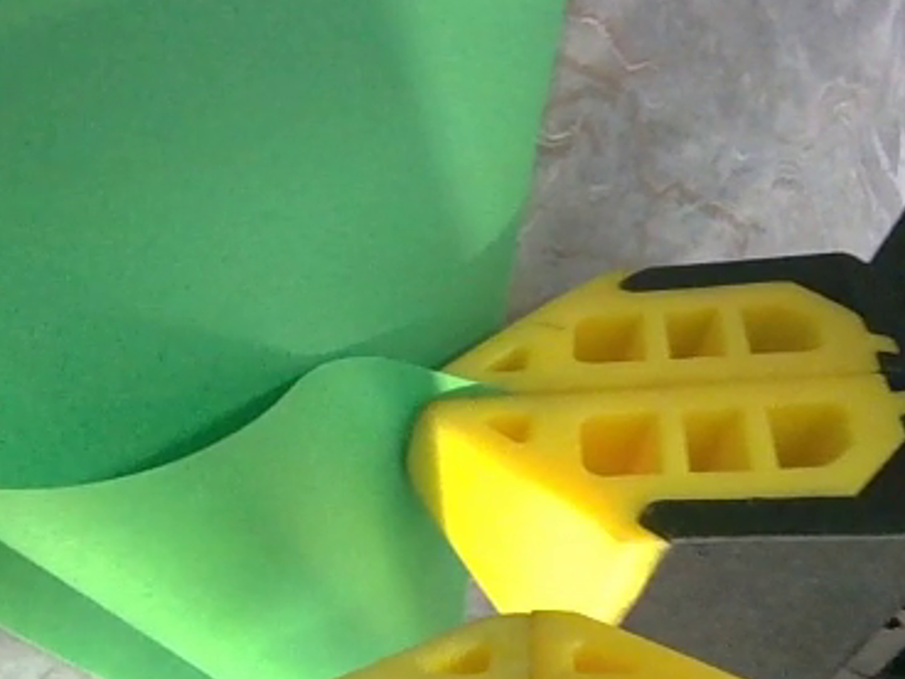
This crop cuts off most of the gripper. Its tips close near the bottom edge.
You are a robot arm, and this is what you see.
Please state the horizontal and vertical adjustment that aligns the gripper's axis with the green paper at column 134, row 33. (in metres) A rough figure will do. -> Left: 0.04 m and up: 0.06 m
